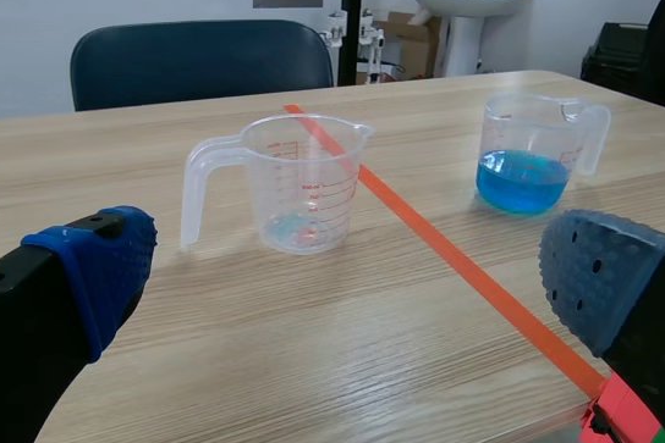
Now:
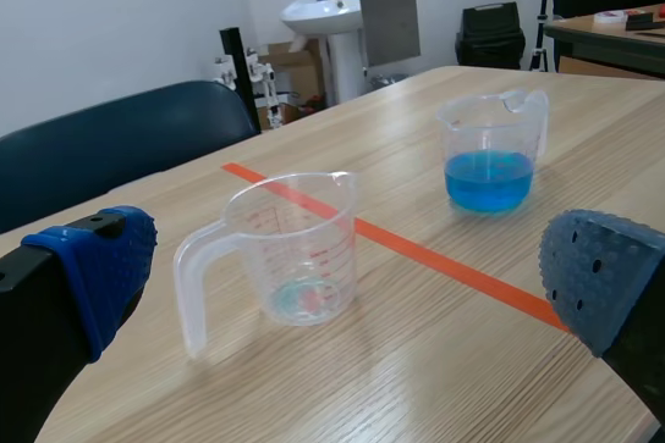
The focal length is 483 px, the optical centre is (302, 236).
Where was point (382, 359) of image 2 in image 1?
[339, 299]
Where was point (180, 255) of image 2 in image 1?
[194, 154]
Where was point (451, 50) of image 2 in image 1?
[577, 64]
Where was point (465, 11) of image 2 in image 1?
[606, 25]
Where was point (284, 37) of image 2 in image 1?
[408, 7]
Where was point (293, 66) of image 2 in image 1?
[408, 39]
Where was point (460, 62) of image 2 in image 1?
[580, 77]
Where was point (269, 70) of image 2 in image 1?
[380, 36]
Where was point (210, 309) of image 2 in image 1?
[217, 218]
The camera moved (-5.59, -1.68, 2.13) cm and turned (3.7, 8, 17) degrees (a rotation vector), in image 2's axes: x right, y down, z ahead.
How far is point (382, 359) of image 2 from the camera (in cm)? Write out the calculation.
Same point in image 1: (339, 299)
Lens distortion: small
Without the rotation = (339, 299) rotated by (-3.7, -8, -17) degrees = (294, 327)
Disparity in x = 294 − 382 = -88 px
Pixels from centre = 294 − 302 = -8 px
Depth = (focal length × move right − pixels from centre × move ahead) / disparity = (483 × (-5.59) − (-8) × 2.13) / (-88) = (-2699.97 − (-17.04)) / (-88) = -2682.93 / (-88) = 30.5 cm
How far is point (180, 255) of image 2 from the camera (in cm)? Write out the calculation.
Same point in image 1: (194, 154)
Lens distortion: small
Without the rotation = (194, 154) rotated by (-3.7, -8, -17) degrees = (107, 229)
Disparity in x = 107 − 180 = -73 px
Pixels from centre = 107 − 302 = -195 px
Depth = (focal length × move right − pixels from centre × move ahead) / disparity = (483 × (-5.59) − (-195) × 2.13) / (-73) = (-2699.97 − (-415.35)) / (-73) = -2284.62 / (-73) = 31.3 cm
